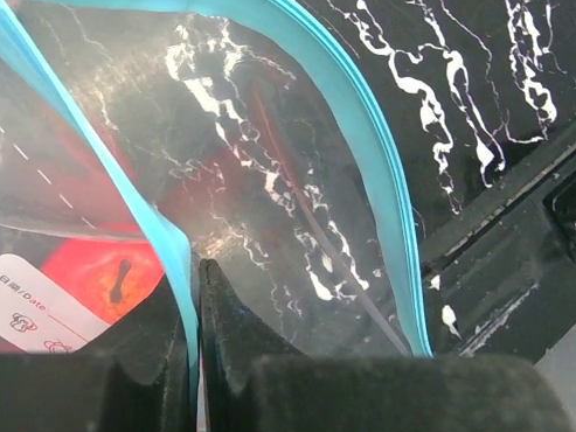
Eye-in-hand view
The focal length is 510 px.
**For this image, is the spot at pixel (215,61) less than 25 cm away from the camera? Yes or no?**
no

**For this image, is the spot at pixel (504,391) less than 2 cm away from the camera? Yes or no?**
no

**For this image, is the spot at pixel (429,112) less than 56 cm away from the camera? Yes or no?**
yes

